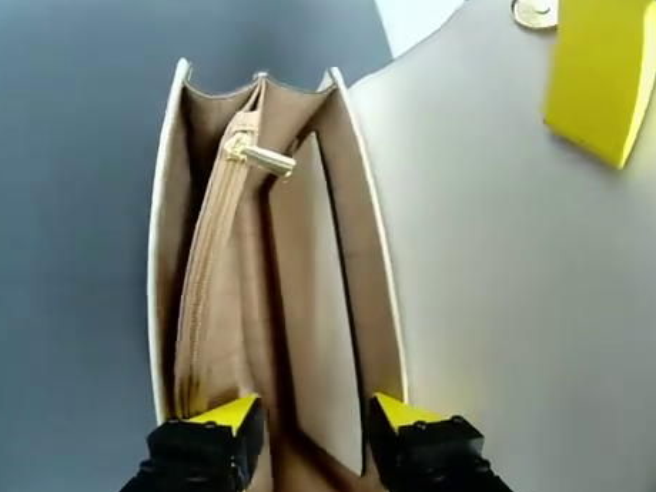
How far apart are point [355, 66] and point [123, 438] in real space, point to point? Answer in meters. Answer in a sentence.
The straight-line distance between point [355, 66] and point [123, 438] is 0.45 m.

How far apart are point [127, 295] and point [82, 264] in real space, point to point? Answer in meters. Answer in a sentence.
The straight-line distance between point [127, 295] and point [82, 264] is 0.04 m.

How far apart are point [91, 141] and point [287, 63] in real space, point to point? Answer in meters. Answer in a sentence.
The straight-line distance between point [91, 141] and point [287, 63] is 0.21 m.

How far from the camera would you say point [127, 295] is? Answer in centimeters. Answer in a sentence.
Point [127, 295] has a depth from the camera of 15 cm.

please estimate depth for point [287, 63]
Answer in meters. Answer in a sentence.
Looking through the camera, point [287, 63] is about 0.27 m away.

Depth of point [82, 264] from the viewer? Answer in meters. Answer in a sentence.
The depth of point [82, 264] is 0.14 m.

